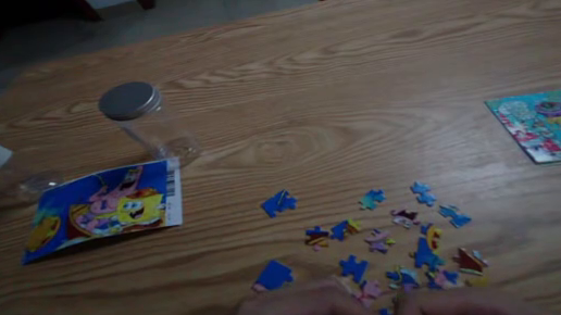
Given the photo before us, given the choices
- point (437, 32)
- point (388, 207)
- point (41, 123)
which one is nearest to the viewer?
point (388, 207)

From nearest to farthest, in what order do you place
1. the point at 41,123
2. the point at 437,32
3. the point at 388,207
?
the point at 388,207 < the point at 437,32 < the point at 41,123

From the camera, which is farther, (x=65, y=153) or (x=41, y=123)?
(x=41, y=123)

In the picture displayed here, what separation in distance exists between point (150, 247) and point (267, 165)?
0.485 feet

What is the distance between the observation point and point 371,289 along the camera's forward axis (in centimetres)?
28.7

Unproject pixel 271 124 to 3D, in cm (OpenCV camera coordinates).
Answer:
(-1.0, -5.3, 40.3)

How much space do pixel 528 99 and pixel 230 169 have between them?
1.106ft

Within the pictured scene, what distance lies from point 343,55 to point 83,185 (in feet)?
1.287

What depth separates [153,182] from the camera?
38.2 cm

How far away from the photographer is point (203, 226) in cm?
34.8

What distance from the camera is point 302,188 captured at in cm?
34.7

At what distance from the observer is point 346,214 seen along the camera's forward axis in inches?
12.70

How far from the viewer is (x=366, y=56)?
1.440 feet

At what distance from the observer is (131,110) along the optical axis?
0.298 m

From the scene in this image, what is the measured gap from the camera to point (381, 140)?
0.360 meters

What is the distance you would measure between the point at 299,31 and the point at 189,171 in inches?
13.43

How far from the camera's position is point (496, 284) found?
273 millimetres

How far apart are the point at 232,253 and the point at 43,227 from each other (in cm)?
20.9

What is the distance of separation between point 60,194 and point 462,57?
1.729 ft

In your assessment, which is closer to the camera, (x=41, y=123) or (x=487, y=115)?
(x=487, y=115)

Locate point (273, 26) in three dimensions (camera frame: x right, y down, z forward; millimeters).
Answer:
(-12, -300, 538)

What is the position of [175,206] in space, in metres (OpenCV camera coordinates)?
(-0.106, 0.062, 0.363)

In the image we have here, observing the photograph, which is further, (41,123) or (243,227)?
(41,123)
